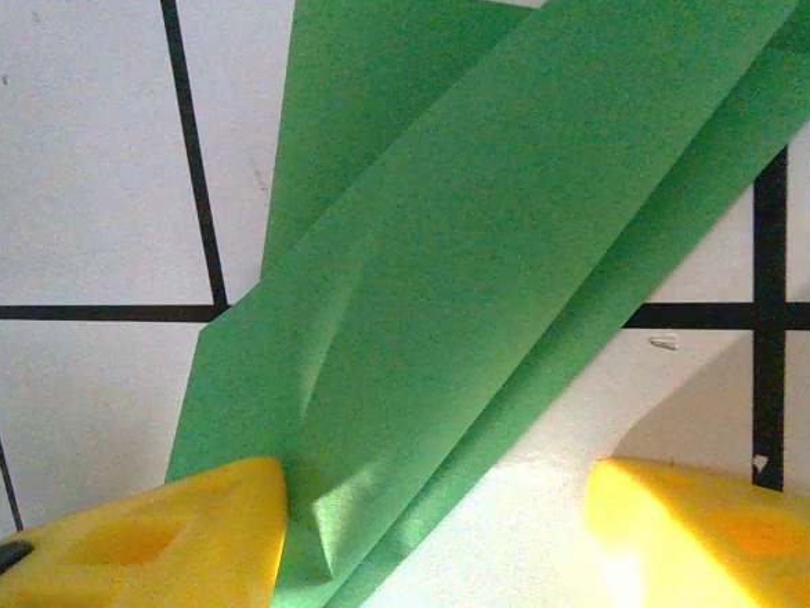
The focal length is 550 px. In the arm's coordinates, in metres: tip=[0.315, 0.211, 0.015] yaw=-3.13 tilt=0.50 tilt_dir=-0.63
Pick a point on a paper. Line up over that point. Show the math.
Paper: at (513, 221)
Spot straight below the gripper: (441, 483)
Gap right in the picture: about 0.014 m
Gap up in the picture: about 0.045 m
Picture right, in the arm's axes = (cos(yaw), sin(yaw)) = (cos(-3.13), sin(-3.13)) = (-1.000, -0.012)
Picture up, in the arm's axes = (-sin(yaw), cos(yaw)) = (0.012, -1.000)
Move = gap right * picture right + gap up * picture up = 0.014 * (-1.000, -0.012) + 0.045 * (0.012, -1.000) = (-0.013, -0.045) m
New position = tip + move = (0.315, 0.211) + (-0.013, -0.045) = (0.302, 0.166) m
Distance to move = sqrt((-0.013)^2 + (-0.045)^2) = 0.047 m
Lined up before moving (within 0.02 m)? 0.047 >= 0.02, so no
